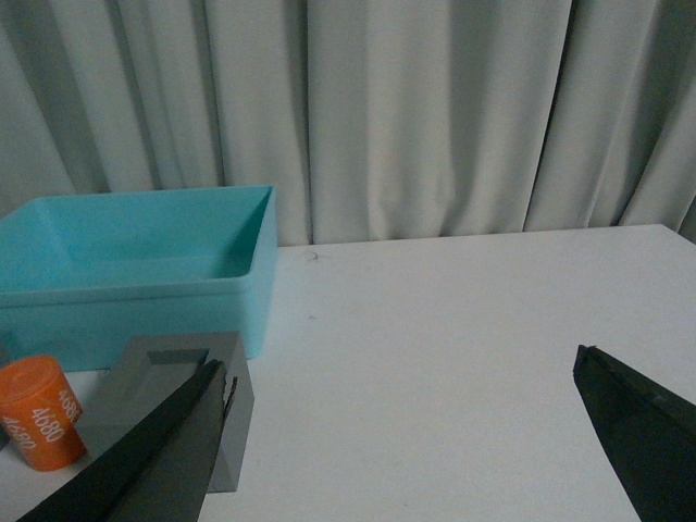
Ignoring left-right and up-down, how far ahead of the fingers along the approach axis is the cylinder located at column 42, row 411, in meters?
0.138 meters
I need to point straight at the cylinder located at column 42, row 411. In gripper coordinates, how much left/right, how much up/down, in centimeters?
left by 22.8 centimeters / down by 17.5 centimeters
